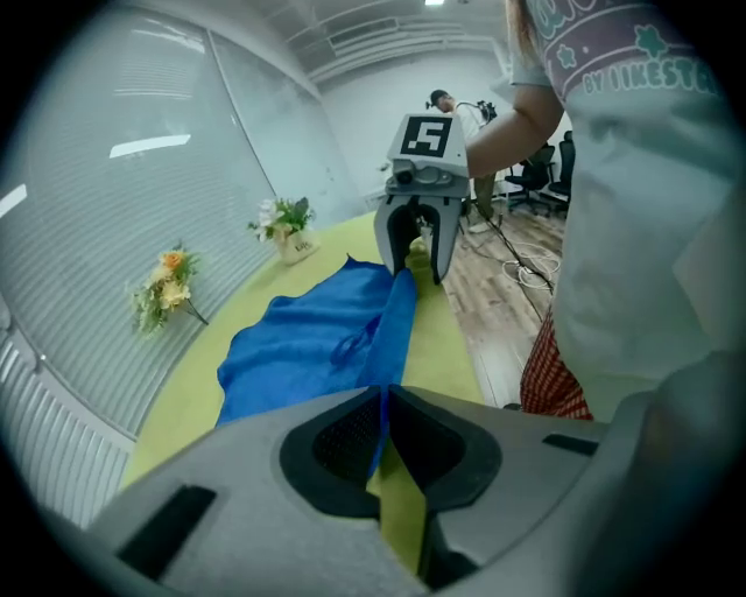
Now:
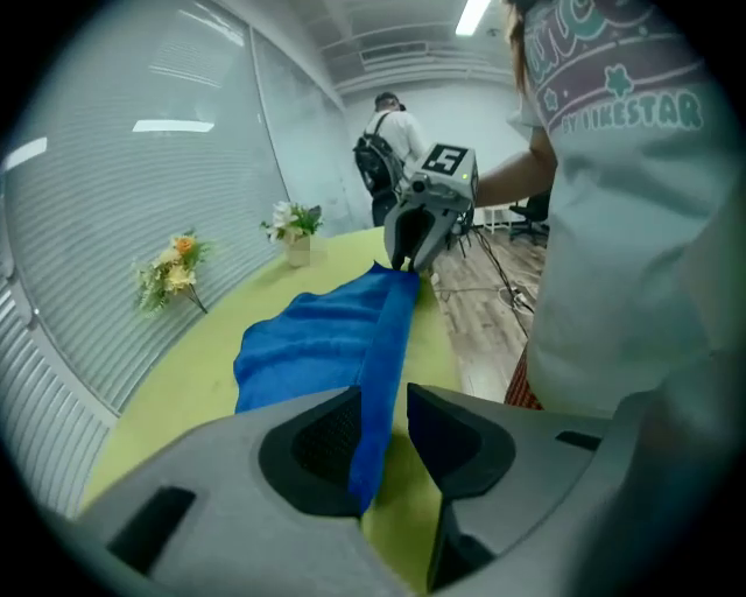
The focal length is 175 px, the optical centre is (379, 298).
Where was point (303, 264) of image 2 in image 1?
[297, 260]
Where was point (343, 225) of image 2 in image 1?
[335, 215]
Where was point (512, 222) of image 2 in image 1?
[509, 192]
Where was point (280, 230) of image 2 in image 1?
[268, 229]
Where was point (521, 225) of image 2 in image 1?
[519, 195]
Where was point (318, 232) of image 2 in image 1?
[308, 225]
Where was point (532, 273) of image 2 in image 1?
[534, 244]
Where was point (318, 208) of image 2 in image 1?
[305, 200]
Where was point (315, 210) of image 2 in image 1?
[301, 203]
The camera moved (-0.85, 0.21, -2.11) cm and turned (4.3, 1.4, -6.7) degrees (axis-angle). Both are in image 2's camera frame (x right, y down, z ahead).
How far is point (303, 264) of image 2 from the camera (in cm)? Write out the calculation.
In image 1: (297, 260)
Lens distortion: small
Corrected for the turn = (297, 260) rotated by (-4.3, -1.4, 6.7) degrees = (297, 264)
Disparity in x = 297 − 303 = -6 px, too small to triangulate
Estimated depth ≈ 48.6 cm
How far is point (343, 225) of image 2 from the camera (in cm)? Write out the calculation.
In image 1: (335, 215)
Lens distortion: small
Corrected for the turn = (335, 215) rotated by (-4.3, -1.4, 6.7) degrees = (341, 226)
Disparity in x = 341 − 343 = -2 px, too small to triangulate
Estimated depth ≈ 161.5 cm
